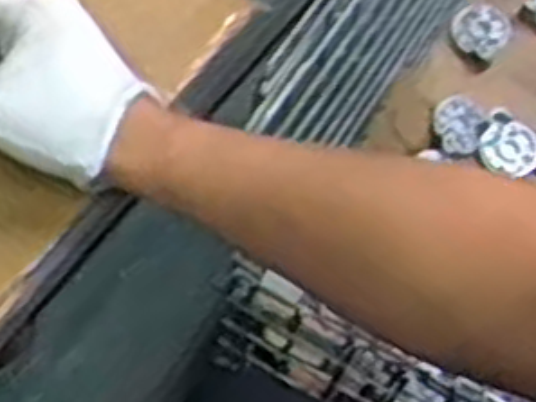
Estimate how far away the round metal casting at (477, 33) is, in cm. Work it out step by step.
Endpoints: (457, 11), (502, 49)
True span ~ 7.0 cm
Span in the image = sqrt((502 - 457)**2 + (49 - 11)**2) = 59 px
Focal length ~ 1190 px
Distance from the camera = focal length * true span / span in the image = 1190 * 7.0 / 59 = 141.2 cm
